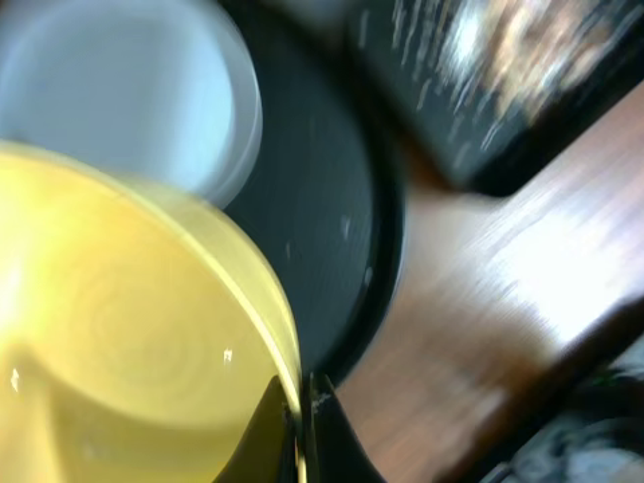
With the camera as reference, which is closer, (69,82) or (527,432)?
(69,82)

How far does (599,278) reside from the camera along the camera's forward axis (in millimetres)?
368

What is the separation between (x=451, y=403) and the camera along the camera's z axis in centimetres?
35.1

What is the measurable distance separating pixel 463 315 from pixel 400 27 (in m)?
0.23

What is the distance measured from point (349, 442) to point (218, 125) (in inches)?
11.12

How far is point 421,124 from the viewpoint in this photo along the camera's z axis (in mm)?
340

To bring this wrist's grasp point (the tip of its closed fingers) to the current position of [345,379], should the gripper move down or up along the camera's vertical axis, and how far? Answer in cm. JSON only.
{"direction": "down", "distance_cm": 6.7}

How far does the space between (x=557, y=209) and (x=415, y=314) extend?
14.5cm

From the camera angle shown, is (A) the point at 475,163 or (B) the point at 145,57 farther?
(A) the point at 475,163

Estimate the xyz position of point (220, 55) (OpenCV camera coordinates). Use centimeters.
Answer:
(-7.3, -13.4, 31.0)

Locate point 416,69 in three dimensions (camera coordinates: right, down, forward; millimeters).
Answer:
(73, -133, 338)

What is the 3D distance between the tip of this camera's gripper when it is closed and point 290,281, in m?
0.23

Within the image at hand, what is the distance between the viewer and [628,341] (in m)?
0.36

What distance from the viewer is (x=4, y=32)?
0.915ft

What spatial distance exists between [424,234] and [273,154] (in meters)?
0.13

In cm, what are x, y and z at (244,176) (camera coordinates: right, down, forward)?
(-5.7, -4.8, 31.7)

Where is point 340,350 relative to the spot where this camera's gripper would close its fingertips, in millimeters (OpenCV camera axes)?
(18, 49, 235)

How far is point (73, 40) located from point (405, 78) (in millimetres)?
242

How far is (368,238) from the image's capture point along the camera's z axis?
33.3 cm

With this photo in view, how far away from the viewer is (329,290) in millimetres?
330

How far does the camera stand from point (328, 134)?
32.7cm

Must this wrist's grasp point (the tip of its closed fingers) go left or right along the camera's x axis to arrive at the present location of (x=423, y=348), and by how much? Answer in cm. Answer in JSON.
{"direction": "right", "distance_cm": 8.5}

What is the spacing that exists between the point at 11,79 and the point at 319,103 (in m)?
0.21

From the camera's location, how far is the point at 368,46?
332 mm
